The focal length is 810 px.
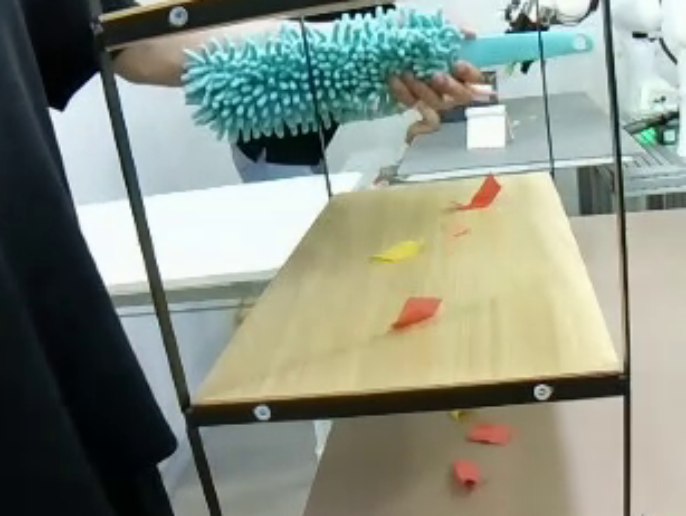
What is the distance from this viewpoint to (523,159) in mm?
1957

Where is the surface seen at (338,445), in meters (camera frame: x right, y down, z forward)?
(-0.004, 0.146, 0.619)

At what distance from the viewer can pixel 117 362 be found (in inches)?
24.27

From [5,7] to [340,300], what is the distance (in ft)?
1.100

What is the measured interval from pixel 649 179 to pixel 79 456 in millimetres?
1718

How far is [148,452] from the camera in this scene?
0.641 meters

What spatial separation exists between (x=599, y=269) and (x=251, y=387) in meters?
0.623

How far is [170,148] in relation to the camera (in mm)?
2901

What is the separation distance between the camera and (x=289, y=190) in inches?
61.15

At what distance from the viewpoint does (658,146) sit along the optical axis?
2.156 m

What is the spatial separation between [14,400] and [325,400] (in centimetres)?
24.0

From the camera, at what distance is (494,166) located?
193.0 centimetres

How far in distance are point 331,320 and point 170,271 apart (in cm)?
76.3

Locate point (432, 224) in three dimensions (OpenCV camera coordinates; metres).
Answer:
(0.065, -0.025, 0.586)

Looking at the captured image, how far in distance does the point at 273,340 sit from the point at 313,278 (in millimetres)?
94

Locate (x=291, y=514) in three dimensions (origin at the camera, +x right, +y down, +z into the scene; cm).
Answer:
(-13.0, 64.4, 196.0)

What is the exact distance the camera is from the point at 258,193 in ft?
5.132

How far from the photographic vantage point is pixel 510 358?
0.361 meters
